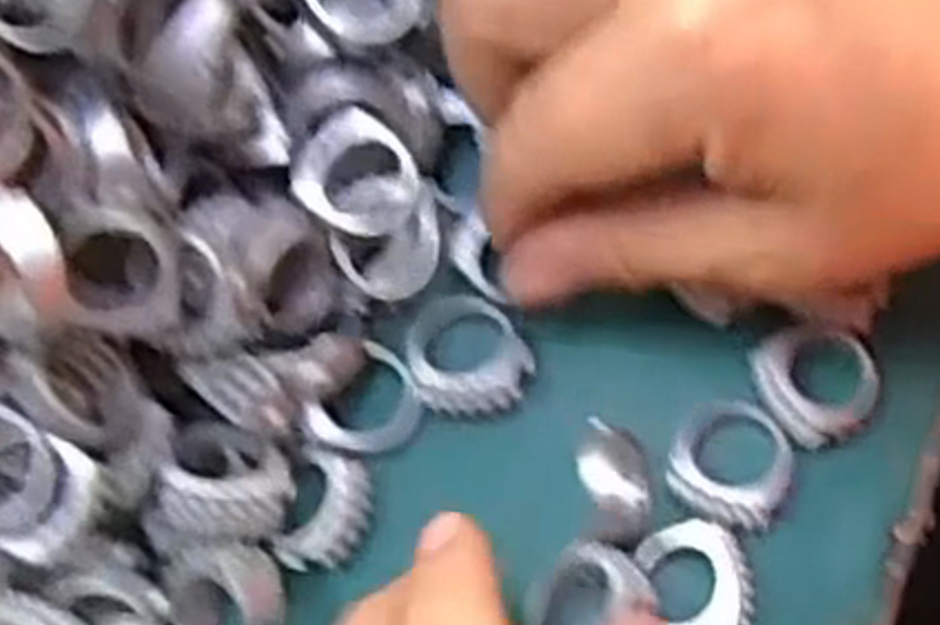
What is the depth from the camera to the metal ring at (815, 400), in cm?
30.9
